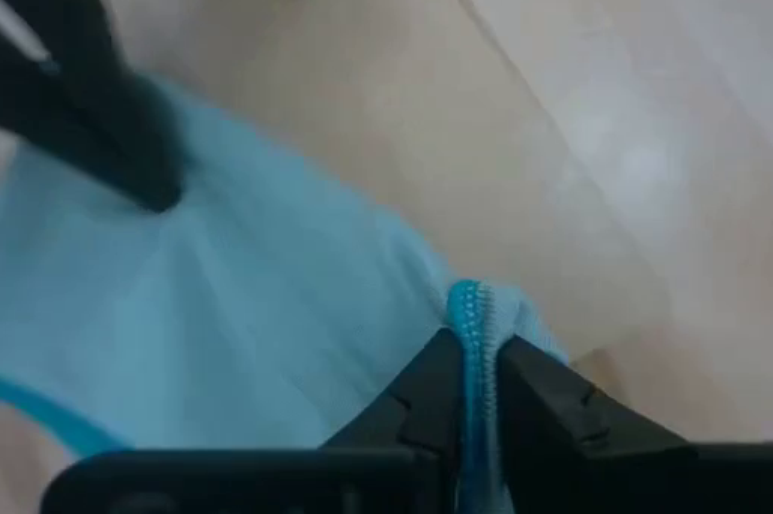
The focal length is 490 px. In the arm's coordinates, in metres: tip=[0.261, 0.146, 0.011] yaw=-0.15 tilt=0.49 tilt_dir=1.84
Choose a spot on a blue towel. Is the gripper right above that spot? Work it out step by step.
Blue towel: at (208, 325)
Going straight down, the gripper lands at: (484, 335)
Gap right in the image ≈ -0.083 m
Gap up in the image ≈ 0.003 m
Image right, in the arm's axes = (cos(yaw), sin(yaw)) = (cos(-0.15), sin(-0.15)) = (0.989, -0.149)
Image up, in the arm's axes = (-sin(yaw), cos(yaw)) = (0.149, 0.989)
Move = gap right * image right + gap up * image up = -0.083 * (0.989, -0.149) + 0.003 * (0.149, 0.989) = (-0.082, 0.015) m
Goal = tip + move = (0.261, 0.146) + (-0.082, 0.015) = (0.179, 0.161) m
Length of the move = sqrt((-0.082)^2 + 0.015^2) = 0.083 m
Lined up (within 0.02 m)? 0.083 >= 0.02, so no
